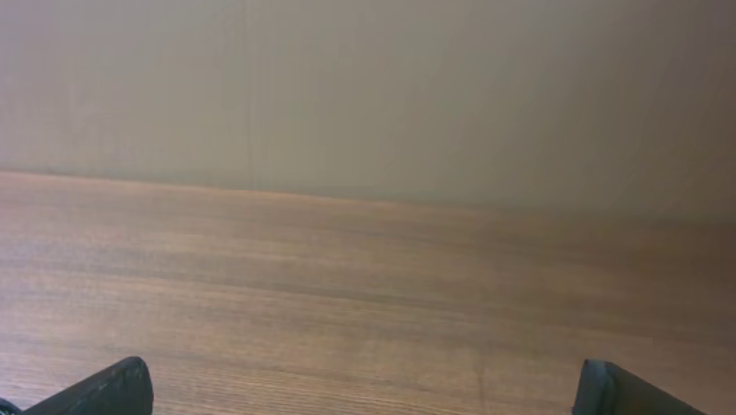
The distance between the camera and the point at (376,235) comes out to fifty-four centimetres.
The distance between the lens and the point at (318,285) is forty-four centimetres.
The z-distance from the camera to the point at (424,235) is fifty-five centimetres.
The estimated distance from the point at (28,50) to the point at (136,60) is fifteen centimetres.
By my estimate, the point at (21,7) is fifty-nine centimetres from the camera.
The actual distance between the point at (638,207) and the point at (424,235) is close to thirty-two centimetres.
